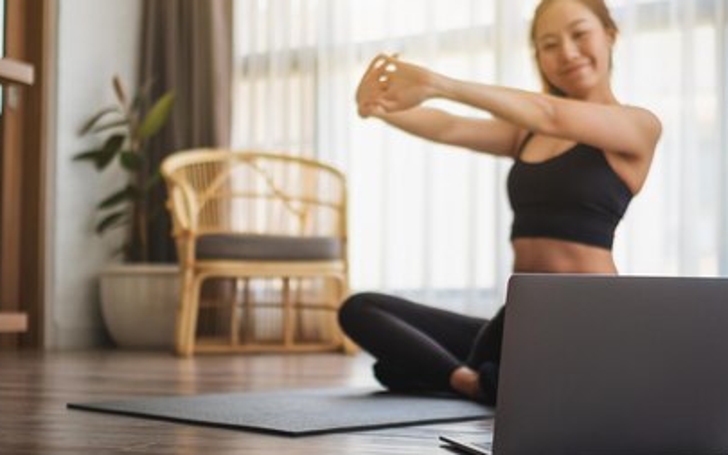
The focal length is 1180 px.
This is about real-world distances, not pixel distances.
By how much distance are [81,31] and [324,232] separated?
1362 mm

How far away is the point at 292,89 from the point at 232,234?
1.09m

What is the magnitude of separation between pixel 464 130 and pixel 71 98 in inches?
121

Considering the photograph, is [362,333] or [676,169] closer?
[362,333]

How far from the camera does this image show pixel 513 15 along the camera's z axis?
457 cm

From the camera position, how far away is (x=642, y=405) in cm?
140

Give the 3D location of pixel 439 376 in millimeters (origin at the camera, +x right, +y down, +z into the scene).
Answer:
(153, 302, 2386)

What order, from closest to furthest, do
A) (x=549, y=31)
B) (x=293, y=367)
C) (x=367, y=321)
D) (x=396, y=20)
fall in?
(x=549, y=31) < (x=367, y=321) < (x=293, y=367) < (x=396, y=20)

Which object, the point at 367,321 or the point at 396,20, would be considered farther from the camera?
the point at 396,20

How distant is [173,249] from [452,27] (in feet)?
5.18

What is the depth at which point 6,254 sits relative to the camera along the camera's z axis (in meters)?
4.89

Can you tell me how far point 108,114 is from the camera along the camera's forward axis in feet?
17.2

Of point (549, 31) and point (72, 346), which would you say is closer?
point (549, 31)

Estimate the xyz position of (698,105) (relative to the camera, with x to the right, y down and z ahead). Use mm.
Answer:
(1183, -433, 4139)

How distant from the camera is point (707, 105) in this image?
4.13 meters

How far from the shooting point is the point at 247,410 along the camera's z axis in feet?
6.67

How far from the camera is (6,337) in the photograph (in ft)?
15.8

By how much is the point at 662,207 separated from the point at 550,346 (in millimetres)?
2994

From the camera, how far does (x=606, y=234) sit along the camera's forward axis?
2110 mm

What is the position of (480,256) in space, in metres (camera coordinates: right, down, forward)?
(0.46, 0.11, 4.60)

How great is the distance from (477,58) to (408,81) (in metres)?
3.01

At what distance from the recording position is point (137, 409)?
206cm

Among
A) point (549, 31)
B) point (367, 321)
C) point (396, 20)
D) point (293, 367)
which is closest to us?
point (549, 31)
